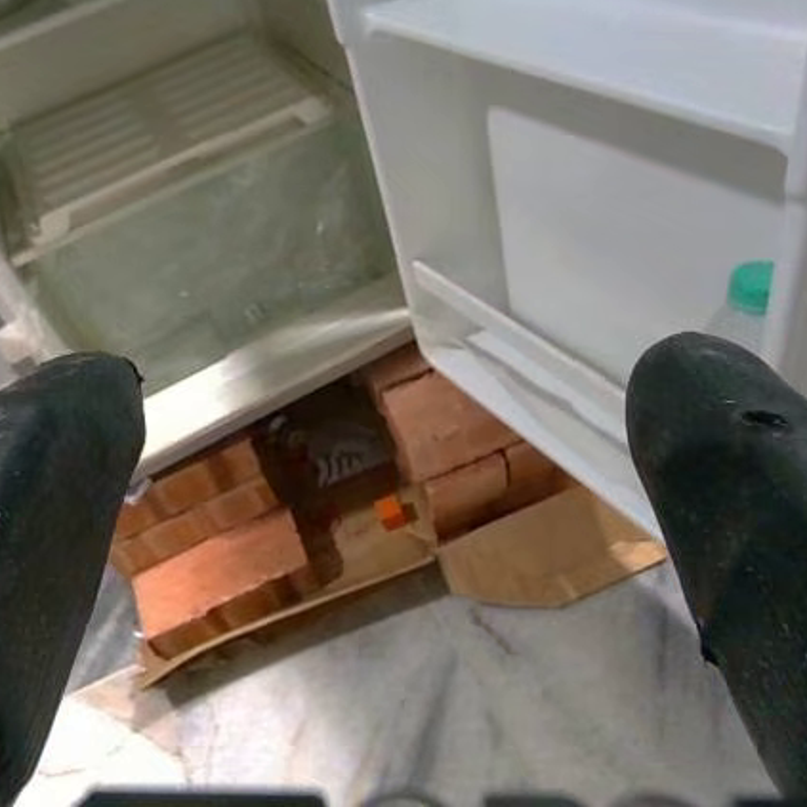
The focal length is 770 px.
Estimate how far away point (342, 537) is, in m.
0.980
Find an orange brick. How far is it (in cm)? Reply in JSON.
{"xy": [239, 577], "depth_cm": 90.3}
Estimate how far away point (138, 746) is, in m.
0.866
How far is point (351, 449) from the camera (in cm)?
107.1
